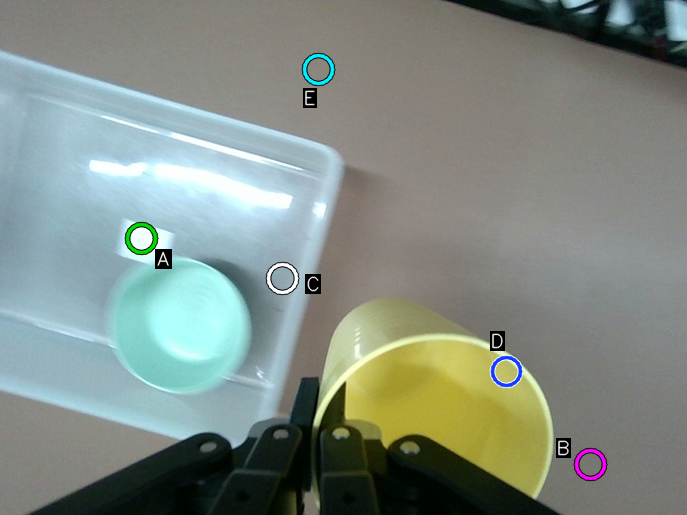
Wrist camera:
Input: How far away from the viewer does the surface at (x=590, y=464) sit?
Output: 421 mm.
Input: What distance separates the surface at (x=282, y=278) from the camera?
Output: 397 mm.
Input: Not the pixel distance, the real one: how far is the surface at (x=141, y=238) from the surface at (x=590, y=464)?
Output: 500 mm.
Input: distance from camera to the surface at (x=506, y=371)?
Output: 161 mm.
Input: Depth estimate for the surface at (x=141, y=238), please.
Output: 393 mm.
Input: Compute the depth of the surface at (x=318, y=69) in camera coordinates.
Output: 378 mm.
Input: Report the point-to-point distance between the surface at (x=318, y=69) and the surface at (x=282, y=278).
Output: 196 mm.
